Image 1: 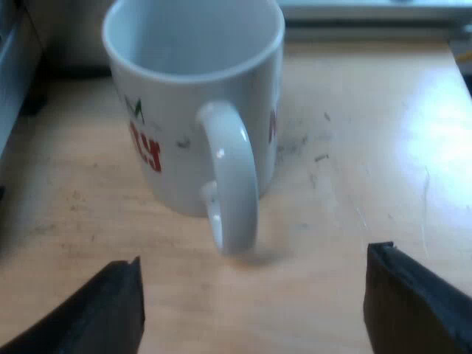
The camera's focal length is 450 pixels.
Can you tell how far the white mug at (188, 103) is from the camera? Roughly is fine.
0.19 m
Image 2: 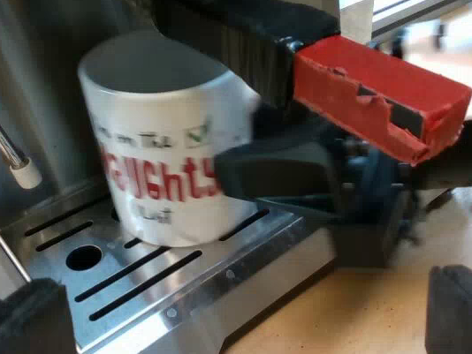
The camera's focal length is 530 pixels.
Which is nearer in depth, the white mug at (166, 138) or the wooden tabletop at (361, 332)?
The white mug
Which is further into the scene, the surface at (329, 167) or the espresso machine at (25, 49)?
The espresso machine at (25, 49)
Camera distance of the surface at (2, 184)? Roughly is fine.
0.30 m
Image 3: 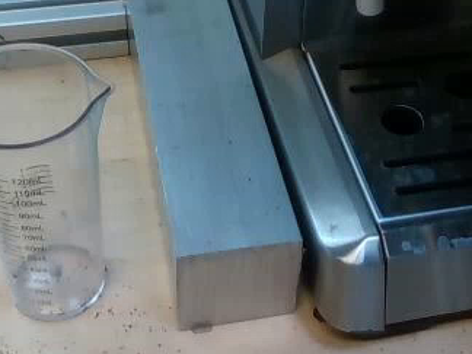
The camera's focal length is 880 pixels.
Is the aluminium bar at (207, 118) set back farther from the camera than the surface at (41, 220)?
Yes
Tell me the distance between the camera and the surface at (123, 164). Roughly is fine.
0.44 m
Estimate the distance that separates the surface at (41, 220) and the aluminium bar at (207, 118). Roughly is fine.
0.10 m
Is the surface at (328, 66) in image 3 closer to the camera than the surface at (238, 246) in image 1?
No
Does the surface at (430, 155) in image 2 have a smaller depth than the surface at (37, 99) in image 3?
Yes
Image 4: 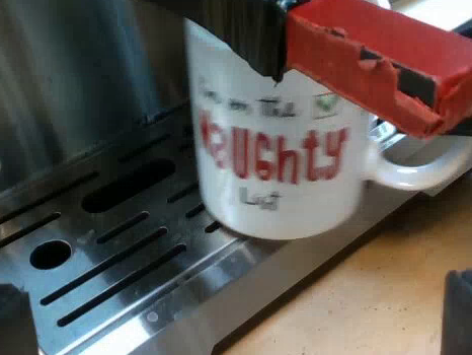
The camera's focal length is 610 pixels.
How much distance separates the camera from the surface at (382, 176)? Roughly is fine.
0.29 m
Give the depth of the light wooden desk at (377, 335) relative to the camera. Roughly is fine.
0.31 m
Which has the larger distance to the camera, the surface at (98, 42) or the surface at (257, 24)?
The surface at (98, 42)
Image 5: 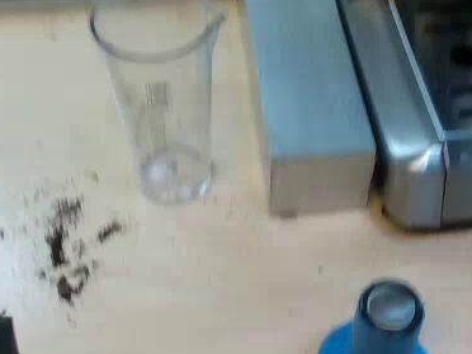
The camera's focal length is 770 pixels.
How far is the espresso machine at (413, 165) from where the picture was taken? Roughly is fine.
0.36 m
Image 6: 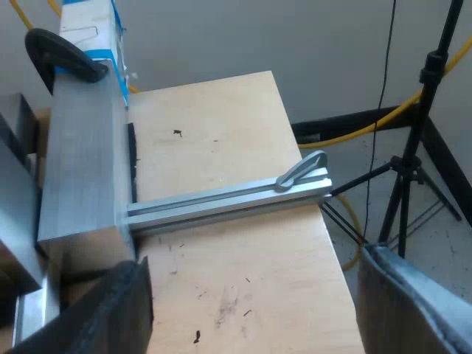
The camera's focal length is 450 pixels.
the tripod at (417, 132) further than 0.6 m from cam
Yes
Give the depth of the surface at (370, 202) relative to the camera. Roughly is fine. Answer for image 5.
0.40 m
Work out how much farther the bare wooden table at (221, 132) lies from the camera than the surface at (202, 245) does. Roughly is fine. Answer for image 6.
0.11 m
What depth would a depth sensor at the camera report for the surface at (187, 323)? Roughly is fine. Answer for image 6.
0.47 m
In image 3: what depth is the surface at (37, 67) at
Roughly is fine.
0.33 m
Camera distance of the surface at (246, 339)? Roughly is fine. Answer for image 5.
0.35 m
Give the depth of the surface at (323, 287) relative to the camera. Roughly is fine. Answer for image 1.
0.23 m
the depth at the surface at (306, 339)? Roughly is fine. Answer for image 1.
0.21 m
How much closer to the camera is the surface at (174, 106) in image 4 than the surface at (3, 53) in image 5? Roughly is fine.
0.10 m
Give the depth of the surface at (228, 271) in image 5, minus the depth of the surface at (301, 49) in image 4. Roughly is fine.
0.22 m
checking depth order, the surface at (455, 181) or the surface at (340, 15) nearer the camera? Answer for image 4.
The surface at (340, 15)
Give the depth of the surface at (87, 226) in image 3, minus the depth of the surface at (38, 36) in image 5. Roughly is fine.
-0.14 m
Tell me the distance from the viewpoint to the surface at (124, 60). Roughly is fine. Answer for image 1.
0.19 m
